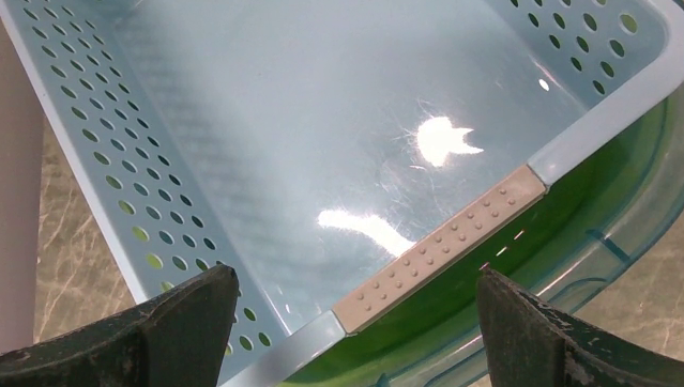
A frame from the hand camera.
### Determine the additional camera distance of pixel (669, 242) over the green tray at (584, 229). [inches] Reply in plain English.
4.1 inches farther.

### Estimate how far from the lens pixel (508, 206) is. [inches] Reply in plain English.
It's about 5.5 inches away.

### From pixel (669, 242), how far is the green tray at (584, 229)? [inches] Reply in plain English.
Close to 6.0 inches.

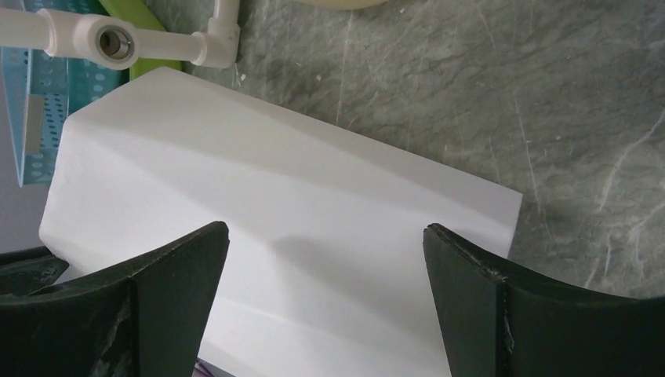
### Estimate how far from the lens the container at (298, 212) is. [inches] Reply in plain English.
It's about 7.2 inches away.

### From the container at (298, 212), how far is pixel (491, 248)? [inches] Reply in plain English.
Close to 3.9 inches.

